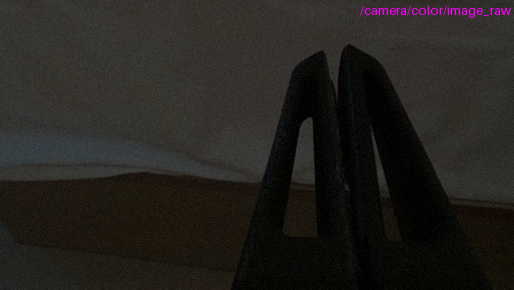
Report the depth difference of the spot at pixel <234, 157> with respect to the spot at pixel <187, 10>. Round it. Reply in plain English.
It's 3 in farther away.

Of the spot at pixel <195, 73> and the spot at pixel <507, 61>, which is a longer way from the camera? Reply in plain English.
The spot at pixel <195, 73> is farther.

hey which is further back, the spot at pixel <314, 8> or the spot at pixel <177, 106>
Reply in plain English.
The spot at pixel <177, 106> is more distant.

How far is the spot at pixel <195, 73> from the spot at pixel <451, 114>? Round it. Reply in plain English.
That's roughly 10 in.

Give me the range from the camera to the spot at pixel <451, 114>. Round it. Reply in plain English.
Maybe 20 in.

